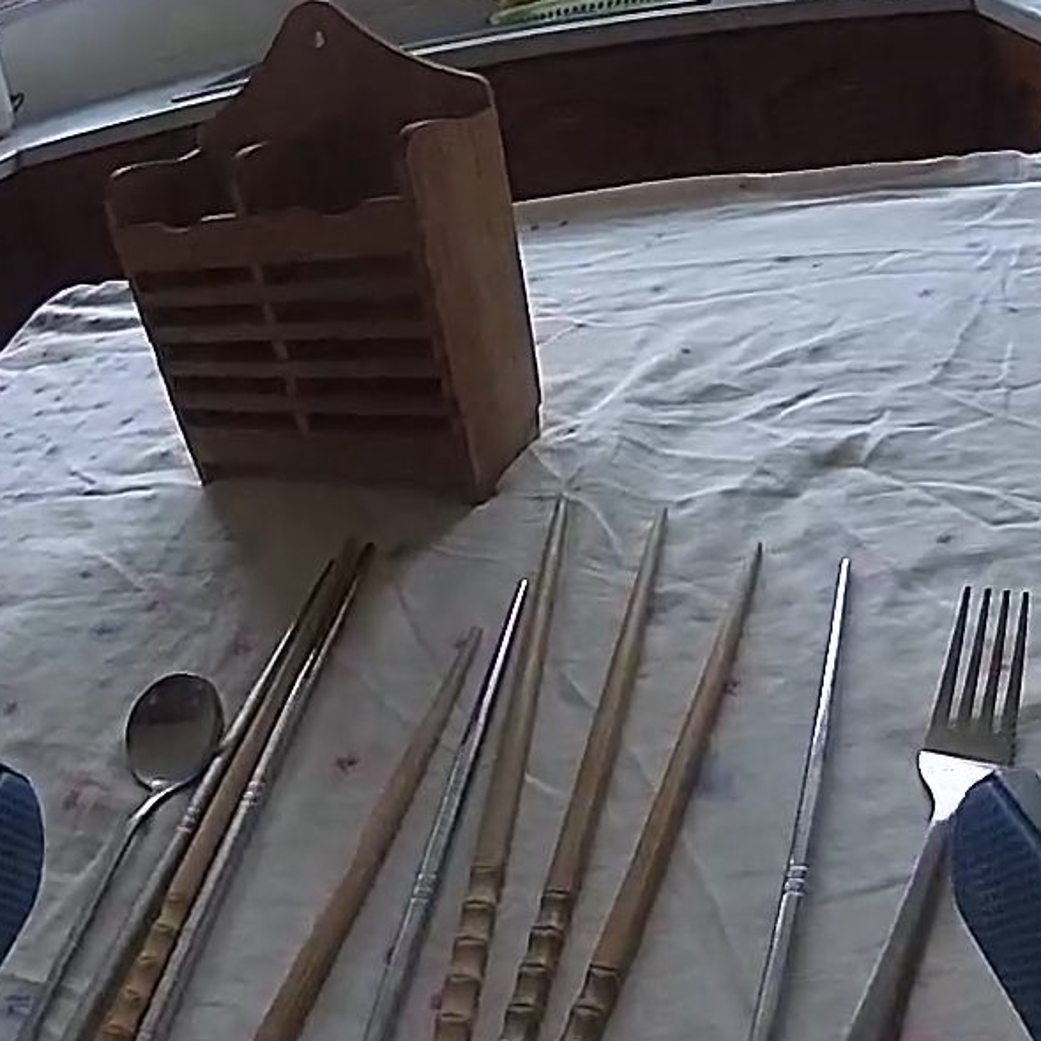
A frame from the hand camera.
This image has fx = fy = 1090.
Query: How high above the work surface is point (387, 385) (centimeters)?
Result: It's 4.4cm up.
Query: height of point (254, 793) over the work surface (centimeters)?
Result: Its height is 0.0cm.
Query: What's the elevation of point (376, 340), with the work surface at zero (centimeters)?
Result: It's 6.2cm up.
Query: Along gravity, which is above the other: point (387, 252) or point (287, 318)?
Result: It's point (387, 252).
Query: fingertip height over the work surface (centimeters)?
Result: The drop is 10.3cm.
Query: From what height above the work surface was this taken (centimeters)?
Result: It's 19.4cm up.
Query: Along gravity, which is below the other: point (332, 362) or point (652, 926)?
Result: It's point (652, 926).
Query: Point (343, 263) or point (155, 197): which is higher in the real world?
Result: Point (155, 197) is higher.
